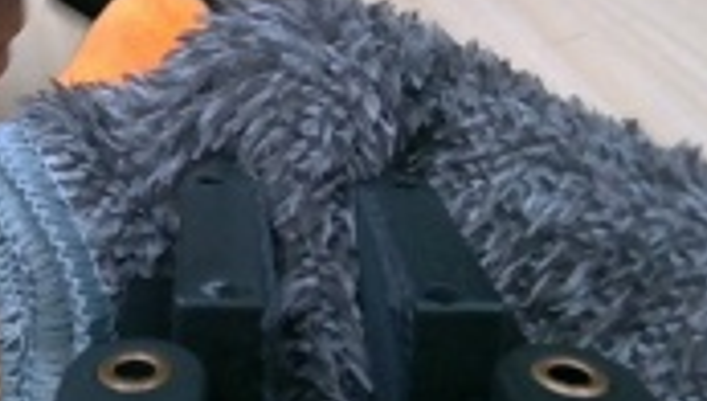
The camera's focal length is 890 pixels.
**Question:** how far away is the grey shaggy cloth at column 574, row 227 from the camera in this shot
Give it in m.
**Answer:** Somewhere near 0.104m.

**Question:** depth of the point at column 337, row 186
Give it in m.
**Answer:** It's roughly 0.097m from the lens.

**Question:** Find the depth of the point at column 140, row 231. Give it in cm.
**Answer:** Approximately 8.9cm.

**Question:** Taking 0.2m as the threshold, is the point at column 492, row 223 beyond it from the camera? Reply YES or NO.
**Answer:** NO

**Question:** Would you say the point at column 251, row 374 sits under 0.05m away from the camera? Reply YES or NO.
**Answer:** NO

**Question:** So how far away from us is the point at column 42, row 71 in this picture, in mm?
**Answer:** 341mm, roughly.

